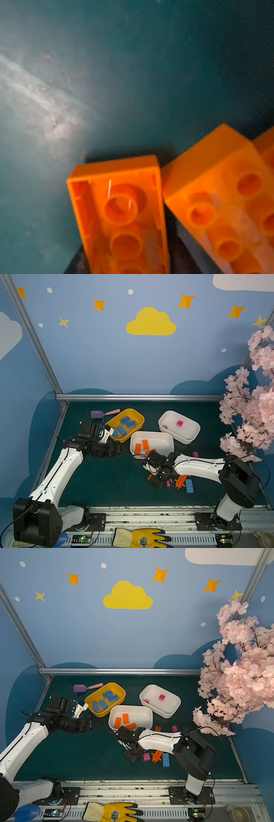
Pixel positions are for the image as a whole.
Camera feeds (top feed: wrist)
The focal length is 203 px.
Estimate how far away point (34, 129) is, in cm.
8.0
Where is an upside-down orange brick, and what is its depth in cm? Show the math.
Position in the image: (128, 232)
Opposite edges: (81, 239), (165, 231)
Size in the image = sqrt((165 - 81)**2 + (239 - 231)**2) = 84 px
True size ~ 3.1 cm
Distance = focal length * true size / size in the image = 203 * 3.1 / 84 = 7.5 cm
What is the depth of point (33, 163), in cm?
8.4
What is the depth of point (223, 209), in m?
0.068
